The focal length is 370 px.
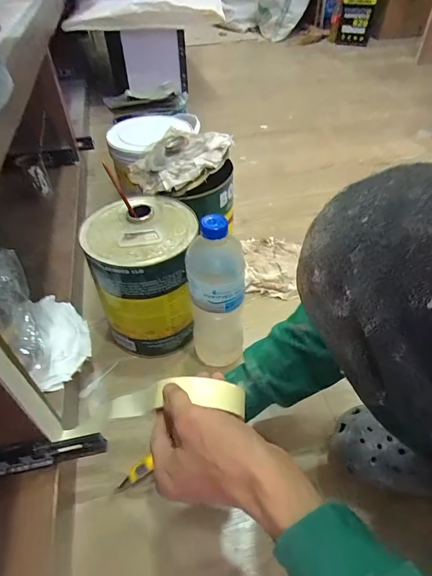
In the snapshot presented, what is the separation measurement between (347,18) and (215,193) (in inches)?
83.91

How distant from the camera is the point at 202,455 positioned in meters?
0.254

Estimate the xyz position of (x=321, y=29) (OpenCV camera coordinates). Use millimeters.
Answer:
(688, -1680, 2382)

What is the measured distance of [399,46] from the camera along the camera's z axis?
6.867ft

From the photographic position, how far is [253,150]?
3.776 feet

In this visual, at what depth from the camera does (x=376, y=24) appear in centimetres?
207.1

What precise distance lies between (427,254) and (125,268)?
1.200ft

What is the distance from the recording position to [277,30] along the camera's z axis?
2.317 m

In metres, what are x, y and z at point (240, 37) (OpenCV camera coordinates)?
(0.153, -1.582, 2.312)

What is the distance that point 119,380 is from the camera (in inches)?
22.86

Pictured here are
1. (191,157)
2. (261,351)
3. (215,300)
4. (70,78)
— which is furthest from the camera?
(70,78)

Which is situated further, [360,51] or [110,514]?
[360,51]

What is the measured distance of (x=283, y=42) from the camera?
231.5 centimetres

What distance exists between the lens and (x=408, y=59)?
2.048 meters

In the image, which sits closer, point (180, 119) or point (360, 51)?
point (180, 119)

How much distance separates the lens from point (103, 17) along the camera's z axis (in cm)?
113.1

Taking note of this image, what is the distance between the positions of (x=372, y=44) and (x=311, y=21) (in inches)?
18.88

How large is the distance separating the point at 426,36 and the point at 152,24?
1480 mm

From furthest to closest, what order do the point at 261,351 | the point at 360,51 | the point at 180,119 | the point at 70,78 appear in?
1. the point at 360,51
2. the point at 70,78
3. the point at 180,119
4. the point at 261,351

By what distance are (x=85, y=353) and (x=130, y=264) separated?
16.7cm

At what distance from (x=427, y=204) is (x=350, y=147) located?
159.6 cm

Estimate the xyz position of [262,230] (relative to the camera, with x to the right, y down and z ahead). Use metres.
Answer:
(0.108, -0.134, 0.853)

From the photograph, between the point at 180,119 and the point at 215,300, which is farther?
the point at 180,119
